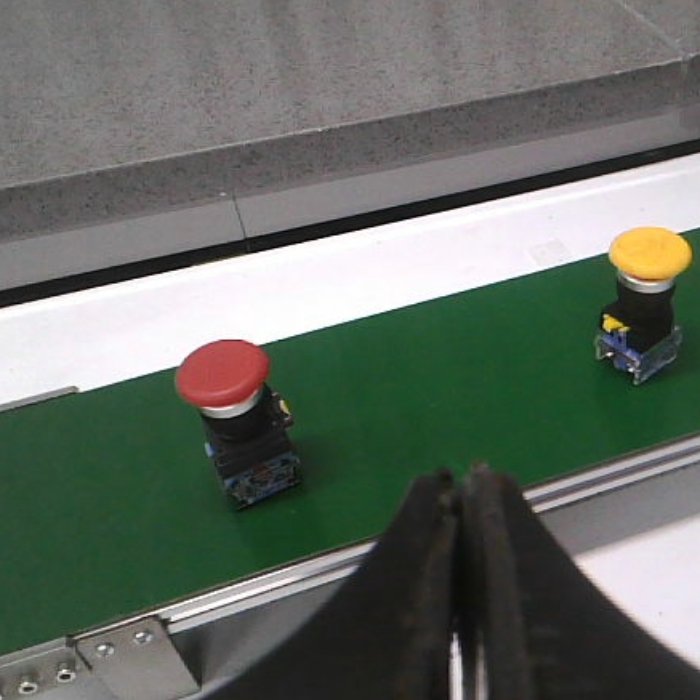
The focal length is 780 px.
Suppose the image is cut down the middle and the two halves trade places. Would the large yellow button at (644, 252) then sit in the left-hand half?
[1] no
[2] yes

2

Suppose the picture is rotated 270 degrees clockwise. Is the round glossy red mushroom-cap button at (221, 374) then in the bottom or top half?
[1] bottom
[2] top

1

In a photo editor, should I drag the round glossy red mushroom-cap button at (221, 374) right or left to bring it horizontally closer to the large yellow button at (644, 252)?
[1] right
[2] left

1

